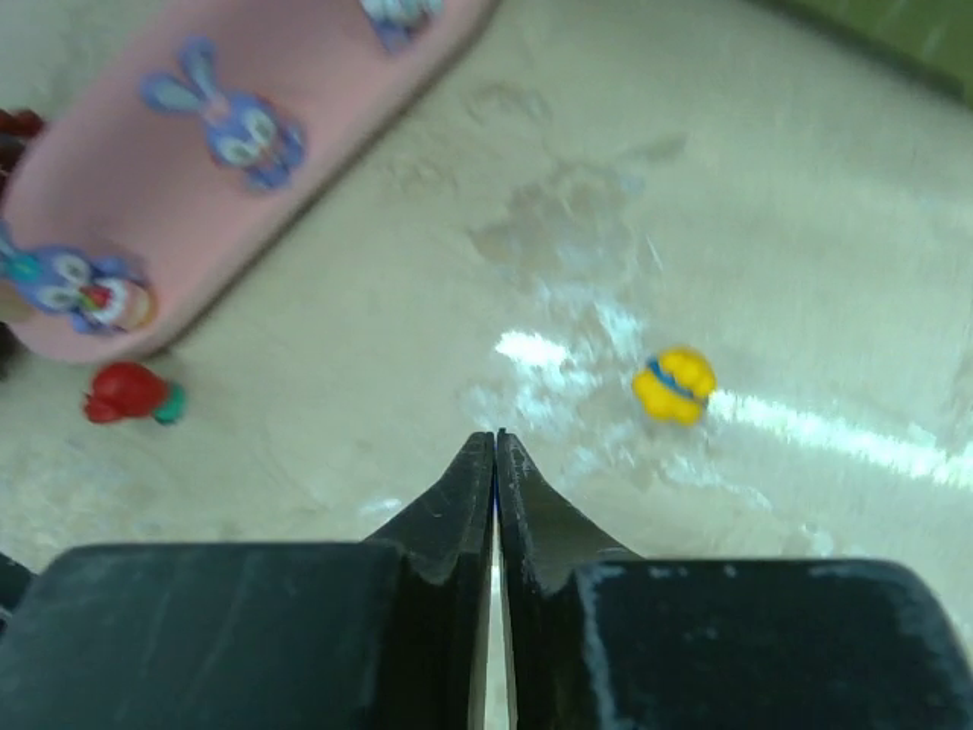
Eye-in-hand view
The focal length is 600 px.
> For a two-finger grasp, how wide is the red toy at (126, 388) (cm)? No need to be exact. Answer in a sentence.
To grasp the red toy at (126, 388), the gripper must open about 3 centimeters.
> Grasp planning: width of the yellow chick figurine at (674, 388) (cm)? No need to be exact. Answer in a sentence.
For the yellow chick figurine at (674, 388), the width is 3 centimeters.
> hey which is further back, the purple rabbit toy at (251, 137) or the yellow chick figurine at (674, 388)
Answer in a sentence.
Ranking the purple rabbit toy at (251, 137) and the yellow chick figurine at (674, 388) by depth, the farther comes out as the purple rabbit toy.
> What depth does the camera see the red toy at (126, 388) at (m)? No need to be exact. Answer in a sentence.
Relative to the camera, the red toy at (126, 388) sits at a depth of 0.31 meters.
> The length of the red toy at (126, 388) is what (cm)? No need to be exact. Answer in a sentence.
Physically, the red toy at (126, 388) is about 5 centimeters in length.
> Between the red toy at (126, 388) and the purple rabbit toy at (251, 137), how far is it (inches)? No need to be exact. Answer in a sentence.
Going straight from the purple rabbit toy at (251, 137) to the red toy at (126, 388) covers 6 inches.
